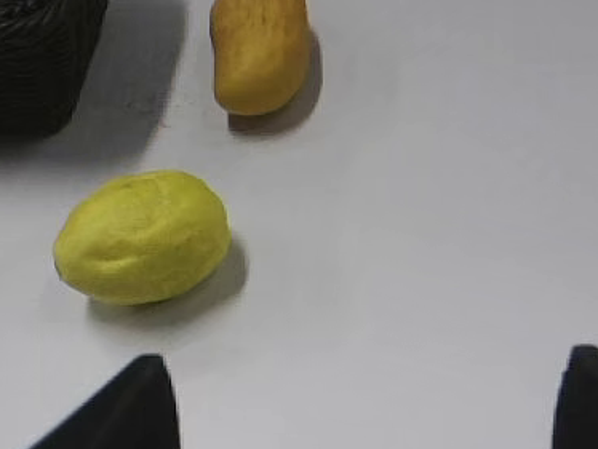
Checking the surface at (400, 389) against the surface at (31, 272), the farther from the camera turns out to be the surface at (31, 272).
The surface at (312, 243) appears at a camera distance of 43 cm.
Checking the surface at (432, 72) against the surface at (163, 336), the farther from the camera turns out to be the surface at (432, 72).
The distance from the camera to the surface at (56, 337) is 41 cm.
